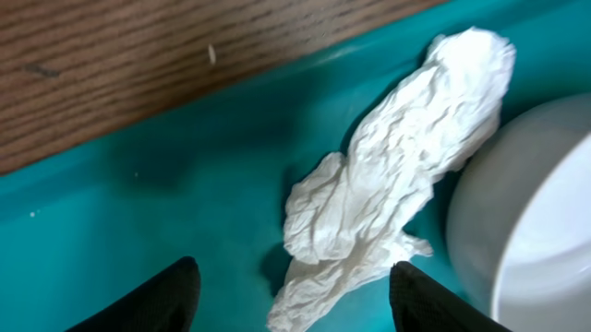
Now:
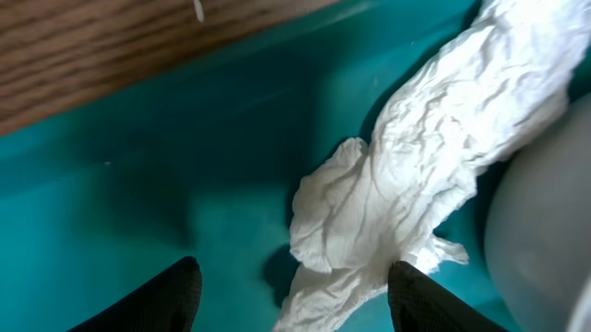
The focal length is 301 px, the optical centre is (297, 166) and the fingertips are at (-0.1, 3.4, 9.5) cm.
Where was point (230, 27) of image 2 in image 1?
[236, 66]
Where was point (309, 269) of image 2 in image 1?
[300, 261]
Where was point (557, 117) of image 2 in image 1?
[490, 135]
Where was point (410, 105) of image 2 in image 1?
[377, 126]
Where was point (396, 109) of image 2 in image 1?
[366, 129]
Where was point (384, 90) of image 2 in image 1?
[358, 115]
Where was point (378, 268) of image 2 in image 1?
[357, 260]
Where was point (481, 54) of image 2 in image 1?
[429, 88]
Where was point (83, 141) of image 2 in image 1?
[121, 156]
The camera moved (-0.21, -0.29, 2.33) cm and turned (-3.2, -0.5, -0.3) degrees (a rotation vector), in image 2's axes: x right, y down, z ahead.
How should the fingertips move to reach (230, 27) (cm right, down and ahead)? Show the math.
Match in image 1: (236, 66)
Lens distortion: small
Corrected for the turn = (236, 66) rotated by (3.2, 0.5, 0.3) degrees = (238, 47)
Disparity in y = 47 - 27 = 20 px
Pixels from centre = 47 - 166 = -119 px
Depth = (focal length × move down - pixels from centre × move ahead) / disparity = (301 × (-0.29) - (-119) × 2.33) / 20 = (-87.29 - (-277.27)) / 20 = 189.98 / 20 = 9.5 cm
Right of the camera = (x - centre x) × depth / focal length = (230 - 297) × 9.5 / 301 = -2.1 cm
Down from the camera = (y - centre y) × depth / focal length = (27 - 166) × 9.5 / 301 = -4.4 cm
Offset = (right, down, depth) - fingertips = (-2.1, -4.4, 9.5) - (-0.1, 3.4, 9.5) = (-2.0, -7.8, 0.0) cm
Between the fingers? no
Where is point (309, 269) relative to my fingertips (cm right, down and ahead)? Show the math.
Match in image 1: (300, 261)
Lens distortion: small
Corrected for the turn = (300, 261) rotated by (3.2, 0.5, 0.3) degrees = (302, 243)
Disparity in y = 243 - 269 = -26 px
Pixels from centre = 243 - 166 = 77 px
Depth = (focal length × move down - pixels from centre × move ahead) / disparity = (301 × (-0.29) - 77 × 2.33) / (-26) = (-87.29 - 179.41) / (-26) = -266.7 / (-26) = 10.3 cm
Right of the camera = (x - centre x) × depth / focal length = (309 - 297) × 10.3 / 301 = 0.4 cm
Down from the camera = (y - centre y) × depth / focal length = (269 - 166) × 10.3 / 301 = 3.5 cm
Offset = (right, down, depth) - fingertips = (0.4, 3.5, 10.3) - (-0.1, 3.4, 9.5) = (0.5, 0.1, 0.8) cm
Between the fingers? maybe
